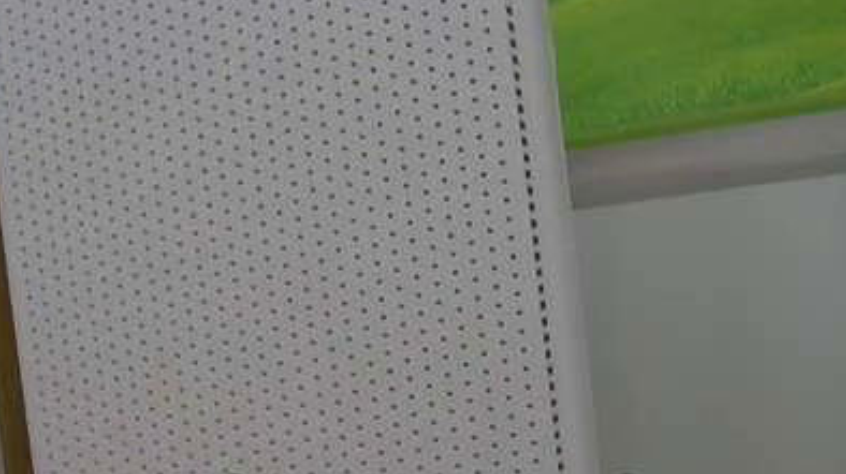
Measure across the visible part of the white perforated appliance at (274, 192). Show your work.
True size ≈ 54.6 cm
Opposite edges: (3, 225), (564, 158)
Apparent size = √((564 - 3)² + (225 - 158)²) = 565 px
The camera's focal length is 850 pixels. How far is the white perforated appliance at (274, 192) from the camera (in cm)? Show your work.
Distance = focal length × true size / apparent size = 850 × 54.6 / 565 = 82.1 cm
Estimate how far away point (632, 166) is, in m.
1.183
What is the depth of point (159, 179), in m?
0.790
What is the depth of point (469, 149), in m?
0.718
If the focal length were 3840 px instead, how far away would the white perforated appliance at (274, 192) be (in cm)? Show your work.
Distance = focal length × true size / apparent size = 3840 × 54.6 / 565 = 371.1 cm
